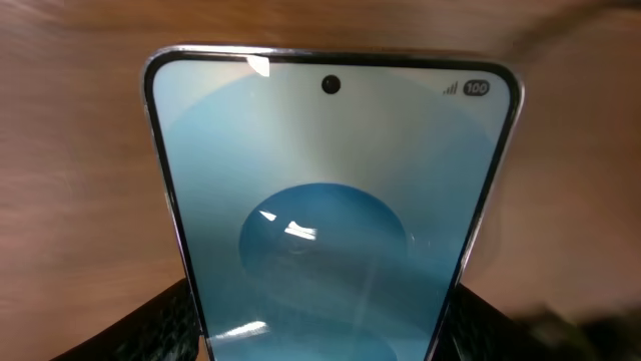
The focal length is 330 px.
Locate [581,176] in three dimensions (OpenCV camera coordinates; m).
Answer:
(0.221, -0.004, 0.273)

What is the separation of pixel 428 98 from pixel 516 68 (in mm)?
164

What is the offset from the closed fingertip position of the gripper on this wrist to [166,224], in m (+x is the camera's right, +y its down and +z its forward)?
(-0.084, -0.010, 0.084)

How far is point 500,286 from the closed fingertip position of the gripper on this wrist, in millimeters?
335

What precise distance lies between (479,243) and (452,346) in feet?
0.752

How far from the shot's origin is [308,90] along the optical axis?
0.202 ft

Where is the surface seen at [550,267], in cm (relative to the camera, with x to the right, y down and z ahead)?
(25.9, 9.7, 36.3)

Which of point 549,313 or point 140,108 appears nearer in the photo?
point 140,108

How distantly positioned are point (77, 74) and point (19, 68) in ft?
0.059

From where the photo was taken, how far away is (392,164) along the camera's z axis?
0.224 feet

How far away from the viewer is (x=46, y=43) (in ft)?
0.387

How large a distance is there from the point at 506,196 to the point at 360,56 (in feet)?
0.804

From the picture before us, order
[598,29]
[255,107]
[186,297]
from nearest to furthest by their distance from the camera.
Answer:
[255,107], [186,297], [598,29]

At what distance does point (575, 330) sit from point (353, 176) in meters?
0.619

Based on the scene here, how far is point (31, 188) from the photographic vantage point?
0.481 feet

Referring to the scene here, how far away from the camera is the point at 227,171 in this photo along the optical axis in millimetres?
70

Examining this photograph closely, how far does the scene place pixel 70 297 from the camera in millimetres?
189

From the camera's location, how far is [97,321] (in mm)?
207

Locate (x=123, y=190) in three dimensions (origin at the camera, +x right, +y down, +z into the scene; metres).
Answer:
(-0.098, 0.004, 0.160)

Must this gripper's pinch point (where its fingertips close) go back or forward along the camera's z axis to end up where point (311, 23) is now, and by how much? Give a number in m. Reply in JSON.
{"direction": "forward", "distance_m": 0.046}

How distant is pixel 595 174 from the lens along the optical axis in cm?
27.8

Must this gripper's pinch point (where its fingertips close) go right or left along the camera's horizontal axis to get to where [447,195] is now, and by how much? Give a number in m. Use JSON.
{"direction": "right", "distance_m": 0.029}

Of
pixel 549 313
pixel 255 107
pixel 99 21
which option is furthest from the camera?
pixel 549 313

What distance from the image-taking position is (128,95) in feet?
0.446

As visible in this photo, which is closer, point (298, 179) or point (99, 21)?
point (298, 179)

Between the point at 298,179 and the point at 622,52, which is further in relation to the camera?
the point at 622,52

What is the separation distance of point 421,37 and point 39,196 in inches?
7.75
